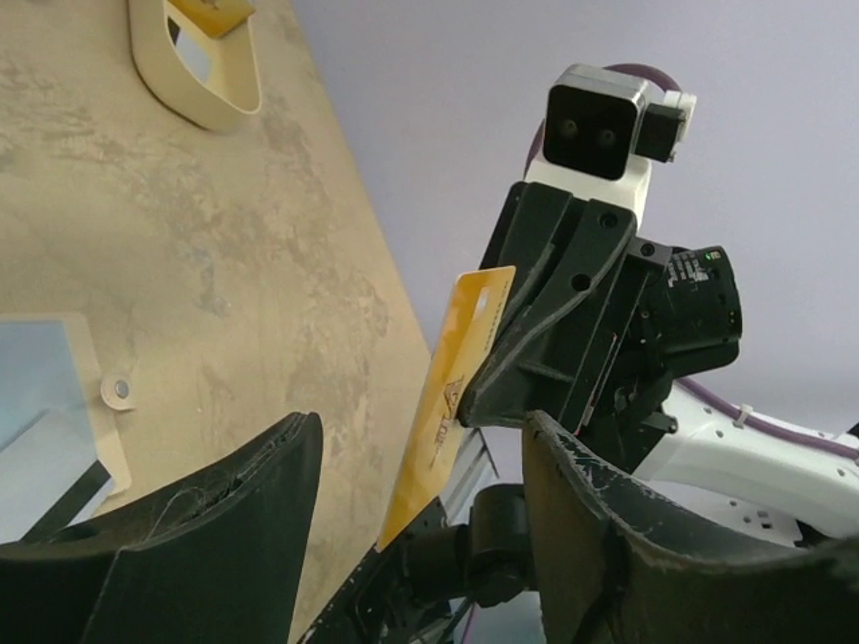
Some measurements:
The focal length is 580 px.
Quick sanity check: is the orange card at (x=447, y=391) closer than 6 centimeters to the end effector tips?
yes
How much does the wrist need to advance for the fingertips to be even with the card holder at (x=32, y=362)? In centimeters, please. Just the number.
10.4
